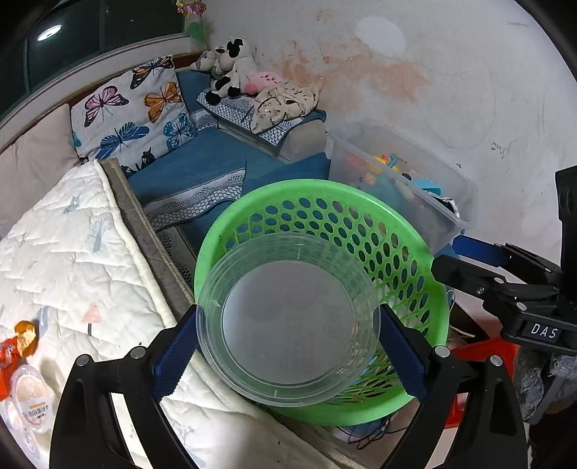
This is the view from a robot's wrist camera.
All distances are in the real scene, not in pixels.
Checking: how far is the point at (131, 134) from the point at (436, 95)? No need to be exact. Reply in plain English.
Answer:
It comes to 1.16 meters.
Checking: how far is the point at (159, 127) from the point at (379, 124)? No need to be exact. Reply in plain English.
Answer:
It comes to 0.92 meters.
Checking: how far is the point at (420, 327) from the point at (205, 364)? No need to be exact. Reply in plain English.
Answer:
It comes to 0.23 meters.
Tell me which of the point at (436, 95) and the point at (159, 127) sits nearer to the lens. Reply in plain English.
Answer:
It's the point at (436, 95).
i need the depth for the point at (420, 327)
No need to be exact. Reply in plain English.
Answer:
That's 0.22 meters.
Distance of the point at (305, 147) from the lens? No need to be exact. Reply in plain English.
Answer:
The camera is 0.82 meters from the point at (305, 147).
